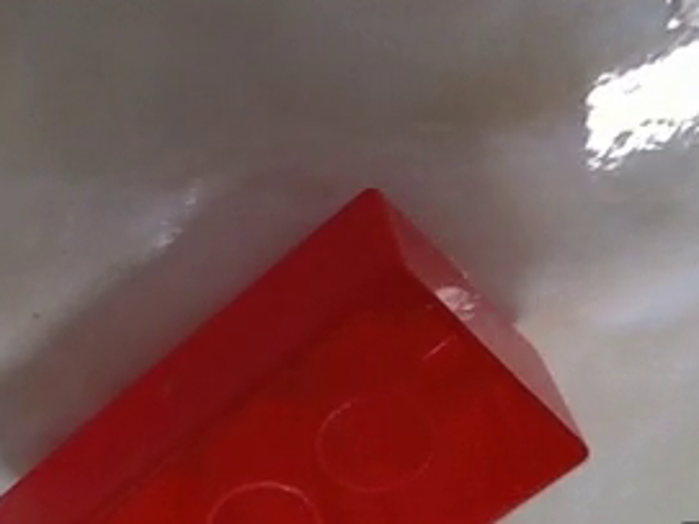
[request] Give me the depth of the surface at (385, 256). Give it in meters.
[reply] 0.100 meters
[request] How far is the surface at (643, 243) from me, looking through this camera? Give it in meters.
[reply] 0.125 meters
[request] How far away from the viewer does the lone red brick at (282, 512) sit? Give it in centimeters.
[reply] 11.0 centimeters
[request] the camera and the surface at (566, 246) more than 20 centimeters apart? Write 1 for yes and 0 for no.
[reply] 0
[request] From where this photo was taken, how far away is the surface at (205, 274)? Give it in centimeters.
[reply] 12.1 centimeters
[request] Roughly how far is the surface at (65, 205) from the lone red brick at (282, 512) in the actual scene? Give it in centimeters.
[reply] 4.2 centimeters
